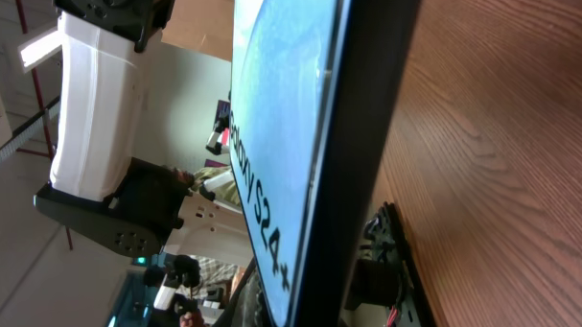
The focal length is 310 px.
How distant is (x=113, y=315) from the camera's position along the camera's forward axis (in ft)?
14.77

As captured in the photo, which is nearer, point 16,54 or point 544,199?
point 544,199

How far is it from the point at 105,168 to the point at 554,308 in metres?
0.43

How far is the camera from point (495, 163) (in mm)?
380

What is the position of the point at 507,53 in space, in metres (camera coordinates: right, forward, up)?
(0.284, 0.401, 0.144)

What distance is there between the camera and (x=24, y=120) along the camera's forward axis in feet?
12.15

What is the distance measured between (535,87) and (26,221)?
5361 mm

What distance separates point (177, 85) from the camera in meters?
4.54

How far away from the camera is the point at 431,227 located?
46.2cm

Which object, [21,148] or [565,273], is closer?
[565,273]

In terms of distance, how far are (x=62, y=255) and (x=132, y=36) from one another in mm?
5502

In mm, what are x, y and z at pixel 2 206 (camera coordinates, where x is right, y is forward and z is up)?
(-3440, 3678, -515)

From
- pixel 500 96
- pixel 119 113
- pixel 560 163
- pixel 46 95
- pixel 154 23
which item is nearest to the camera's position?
pixel 154 23

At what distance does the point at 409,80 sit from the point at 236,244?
1.571ft

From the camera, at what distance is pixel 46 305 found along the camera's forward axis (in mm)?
4166

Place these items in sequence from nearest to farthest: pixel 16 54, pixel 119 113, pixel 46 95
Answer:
pixel 119 113 < pixel 16 54 < pixel 46 95

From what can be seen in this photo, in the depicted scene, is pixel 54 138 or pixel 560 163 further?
pixel 54 138

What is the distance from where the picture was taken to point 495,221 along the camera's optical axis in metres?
0.36

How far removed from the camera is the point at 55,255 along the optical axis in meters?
4.43

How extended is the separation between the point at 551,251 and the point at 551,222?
2.7 cm

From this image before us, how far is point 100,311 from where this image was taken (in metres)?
4.44

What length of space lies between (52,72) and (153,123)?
135.4 cm

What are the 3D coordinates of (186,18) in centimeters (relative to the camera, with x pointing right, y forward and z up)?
(-30.9, 90.9, 42.9)
